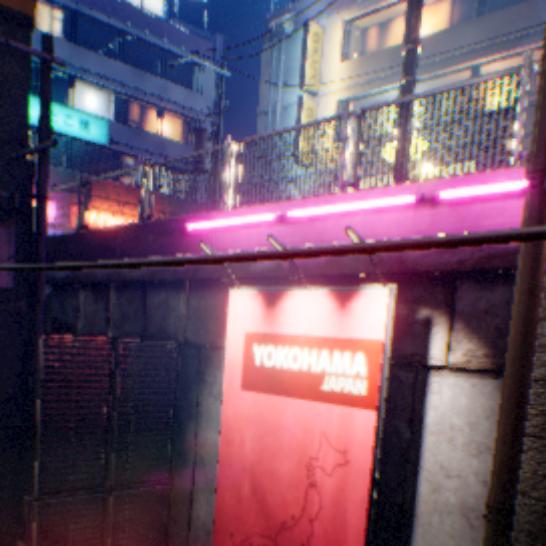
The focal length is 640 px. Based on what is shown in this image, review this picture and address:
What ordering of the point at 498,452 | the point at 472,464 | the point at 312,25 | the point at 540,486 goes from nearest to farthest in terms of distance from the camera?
the point at 540,486 < the point at 498,452 < the point at 472,464 < the point at 312,25

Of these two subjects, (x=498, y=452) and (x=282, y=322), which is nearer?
(x=498, y=452)

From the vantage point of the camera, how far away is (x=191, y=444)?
10335 millimetres

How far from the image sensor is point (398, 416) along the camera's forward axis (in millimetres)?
7716

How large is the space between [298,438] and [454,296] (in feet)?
8.18

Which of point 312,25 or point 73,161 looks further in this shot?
point 73,161

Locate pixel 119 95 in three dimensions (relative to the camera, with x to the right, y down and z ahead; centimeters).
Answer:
(-824, -889, 3642)

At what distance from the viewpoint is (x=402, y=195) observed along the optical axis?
856 centimetres

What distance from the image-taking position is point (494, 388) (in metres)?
6.95

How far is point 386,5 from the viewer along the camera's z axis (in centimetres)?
2657

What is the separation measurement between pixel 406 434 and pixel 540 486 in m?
3.43

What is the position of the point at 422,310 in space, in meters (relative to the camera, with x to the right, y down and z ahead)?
(1.72, 0.50, 7.68)

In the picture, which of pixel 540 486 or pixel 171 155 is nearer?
pixel 540 486

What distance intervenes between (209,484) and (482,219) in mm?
5644

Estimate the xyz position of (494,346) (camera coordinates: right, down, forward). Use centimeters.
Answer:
(235, 84, 700)

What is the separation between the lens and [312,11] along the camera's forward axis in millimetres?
29096

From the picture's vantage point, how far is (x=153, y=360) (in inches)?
404

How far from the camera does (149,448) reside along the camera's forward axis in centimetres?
1011

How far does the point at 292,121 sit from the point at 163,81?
12282 millimetres

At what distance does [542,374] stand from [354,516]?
356 cm

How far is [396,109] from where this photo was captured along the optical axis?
31.1 feet

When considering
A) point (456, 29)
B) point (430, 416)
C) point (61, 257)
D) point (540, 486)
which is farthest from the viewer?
point (456, 29)

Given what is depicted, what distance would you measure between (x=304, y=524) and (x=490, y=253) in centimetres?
380
